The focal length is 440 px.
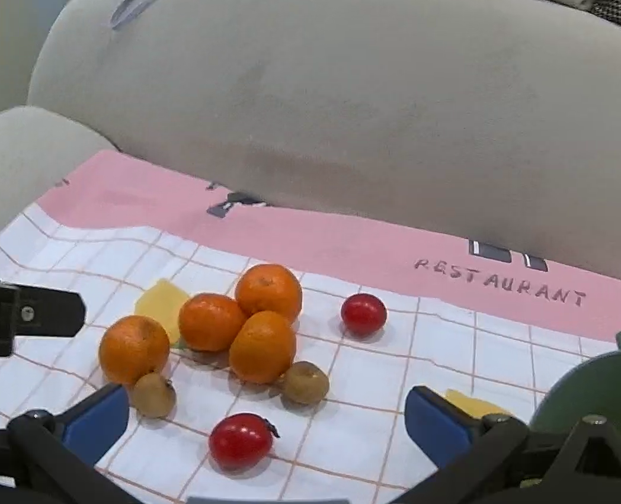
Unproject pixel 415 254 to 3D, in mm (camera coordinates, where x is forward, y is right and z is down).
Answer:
(400, 97, 1)

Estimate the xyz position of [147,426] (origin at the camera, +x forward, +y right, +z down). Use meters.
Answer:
(0.237, -0.096, 0.104)

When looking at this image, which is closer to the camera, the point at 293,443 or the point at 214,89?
the point at 293,443

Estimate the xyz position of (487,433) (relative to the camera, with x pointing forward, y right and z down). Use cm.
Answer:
(8.4, 3.9, 3.8)

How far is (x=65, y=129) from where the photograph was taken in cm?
52.9

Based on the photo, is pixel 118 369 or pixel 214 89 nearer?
pixel 118 369

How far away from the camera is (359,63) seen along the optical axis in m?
0.432

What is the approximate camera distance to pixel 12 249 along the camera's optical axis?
15.10 inches

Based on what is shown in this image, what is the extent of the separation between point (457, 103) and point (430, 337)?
0.241m

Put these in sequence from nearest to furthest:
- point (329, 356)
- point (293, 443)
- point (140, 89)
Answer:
point (293, 443) < point (329, 356) < point (140, 89)

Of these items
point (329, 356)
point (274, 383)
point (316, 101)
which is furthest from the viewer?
point (316, 101)

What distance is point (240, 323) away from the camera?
0.920ft

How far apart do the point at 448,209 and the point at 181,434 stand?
332mm

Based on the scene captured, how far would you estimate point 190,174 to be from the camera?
519mm

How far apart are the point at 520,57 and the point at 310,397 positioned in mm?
384

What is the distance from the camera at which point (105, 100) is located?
53.1 centimetres

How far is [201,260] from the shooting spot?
0.373 m

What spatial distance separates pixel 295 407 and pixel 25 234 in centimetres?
34.6

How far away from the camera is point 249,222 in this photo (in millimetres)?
416

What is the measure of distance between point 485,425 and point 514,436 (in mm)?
13

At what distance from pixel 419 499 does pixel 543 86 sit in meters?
0.443

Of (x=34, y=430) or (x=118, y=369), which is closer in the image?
(x=34, y=430)

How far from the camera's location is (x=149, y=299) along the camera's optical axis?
32.5cm
